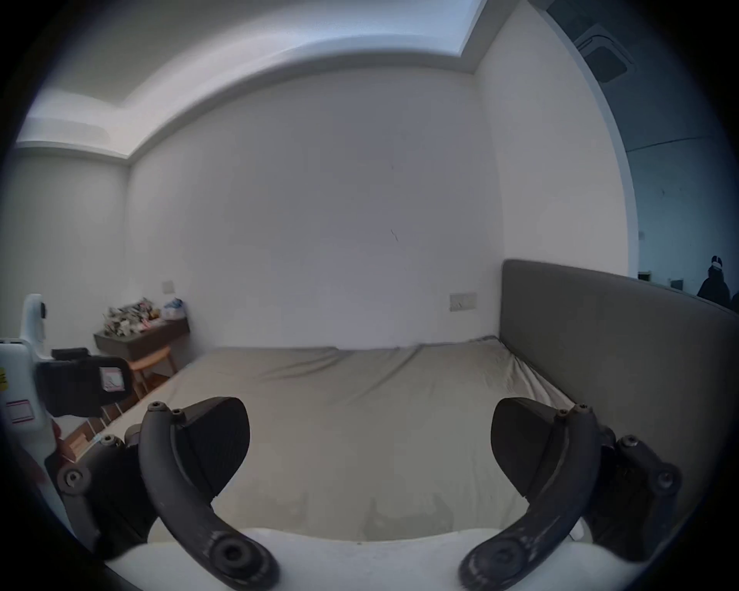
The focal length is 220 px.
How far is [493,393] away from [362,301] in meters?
0.824

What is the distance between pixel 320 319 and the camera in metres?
1.289

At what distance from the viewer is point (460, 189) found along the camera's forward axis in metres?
1.039

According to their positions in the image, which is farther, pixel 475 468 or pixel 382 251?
pixel 382 251

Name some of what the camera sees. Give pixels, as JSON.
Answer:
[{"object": "grey padded headboard", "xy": [599, 340]}]

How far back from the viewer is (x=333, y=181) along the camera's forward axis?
1.067 meters

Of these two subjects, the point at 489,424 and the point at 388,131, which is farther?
the point at 388,131

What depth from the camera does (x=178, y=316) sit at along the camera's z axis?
4.171 ft

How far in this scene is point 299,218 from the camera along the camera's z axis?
3.717 ft

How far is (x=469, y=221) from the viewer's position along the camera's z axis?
3.548 feet

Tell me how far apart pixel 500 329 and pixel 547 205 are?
78.8 centimetres

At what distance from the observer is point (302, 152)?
1.024 metres

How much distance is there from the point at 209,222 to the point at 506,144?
74.38 inches

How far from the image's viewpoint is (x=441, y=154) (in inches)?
38.94

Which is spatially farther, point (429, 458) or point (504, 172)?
point (504, 172)

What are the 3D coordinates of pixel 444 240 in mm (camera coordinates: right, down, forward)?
(407, -302, 1118)

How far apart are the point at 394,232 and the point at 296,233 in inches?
21.36

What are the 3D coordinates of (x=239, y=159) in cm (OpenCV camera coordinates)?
(-81.6, -85.6, 104.4)
